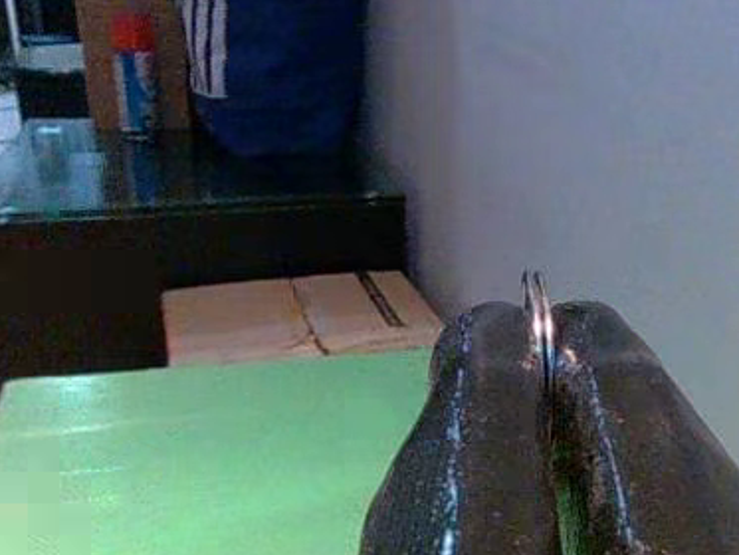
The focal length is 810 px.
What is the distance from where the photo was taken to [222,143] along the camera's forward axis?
119.1 centimetres

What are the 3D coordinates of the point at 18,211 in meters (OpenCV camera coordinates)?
(-0.393, -0.075, 0.948)

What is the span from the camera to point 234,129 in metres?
1.172

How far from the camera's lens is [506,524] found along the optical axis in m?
0.060

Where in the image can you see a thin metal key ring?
(535,304)

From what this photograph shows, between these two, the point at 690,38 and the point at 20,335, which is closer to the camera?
the point at 690,38

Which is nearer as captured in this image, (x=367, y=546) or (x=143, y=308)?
(x=367, y=546)

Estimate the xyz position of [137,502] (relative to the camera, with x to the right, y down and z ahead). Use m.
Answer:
(-0.143, 0.140, 0.514)

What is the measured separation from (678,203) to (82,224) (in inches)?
26.94

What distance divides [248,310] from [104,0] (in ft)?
1.875

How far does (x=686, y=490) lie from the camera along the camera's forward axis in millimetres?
62

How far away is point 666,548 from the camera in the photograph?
0.058 metres

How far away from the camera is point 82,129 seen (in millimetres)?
1265

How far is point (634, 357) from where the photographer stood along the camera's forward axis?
7.8cm

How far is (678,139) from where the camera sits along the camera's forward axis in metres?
0.502

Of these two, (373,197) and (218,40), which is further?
(218,40)

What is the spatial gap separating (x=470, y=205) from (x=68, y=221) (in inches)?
17.88

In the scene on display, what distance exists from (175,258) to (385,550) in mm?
950
